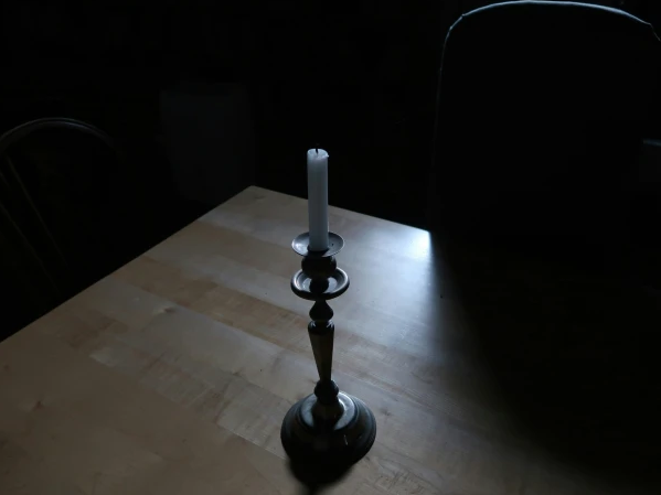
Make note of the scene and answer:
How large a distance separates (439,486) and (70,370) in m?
0.51

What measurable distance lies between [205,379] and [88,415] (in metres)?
0.15

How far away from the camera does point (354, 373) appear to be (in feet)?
2.69

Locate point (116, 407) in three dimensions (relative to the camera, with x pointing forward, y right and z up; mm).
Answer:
(767, -275, -206)

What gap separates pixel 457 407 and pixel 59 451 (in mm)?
490

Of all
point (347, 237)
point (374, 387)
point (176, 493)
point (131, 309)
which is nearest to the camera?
point (176, 493)

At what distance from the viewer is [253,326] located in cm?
91

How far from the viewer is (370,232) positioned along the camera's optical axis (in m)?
1.14

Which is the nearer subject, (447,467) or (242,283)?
(447,467)

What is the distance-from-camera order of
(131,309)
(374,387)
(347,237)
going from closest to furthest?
(374,387) → (131,309) → (347,237)

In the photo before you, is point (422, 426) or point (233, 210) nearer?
point (422, 426)

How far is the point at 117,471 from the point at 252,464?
0.15m

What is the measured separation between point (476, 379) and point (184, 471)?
0.39 meters

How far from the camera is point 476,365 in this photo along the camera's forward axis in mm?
831

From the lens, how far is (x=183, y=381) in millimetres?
808

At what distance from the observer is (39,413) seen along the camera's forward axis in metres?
0.75

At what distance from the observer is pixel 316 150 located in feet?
1.94

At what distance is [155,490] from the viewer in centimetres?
66

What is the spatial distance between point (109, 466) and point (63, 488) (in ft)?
0.17

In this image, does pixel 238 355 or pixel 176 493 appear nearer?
pixel 176 493

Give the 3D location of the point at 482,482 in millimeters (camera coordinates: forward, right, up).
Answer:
(670, 171, -264)

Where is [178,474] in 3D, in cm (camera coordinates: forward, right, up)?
(68, -17, -26)

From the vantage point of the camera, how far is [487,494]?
66 cm
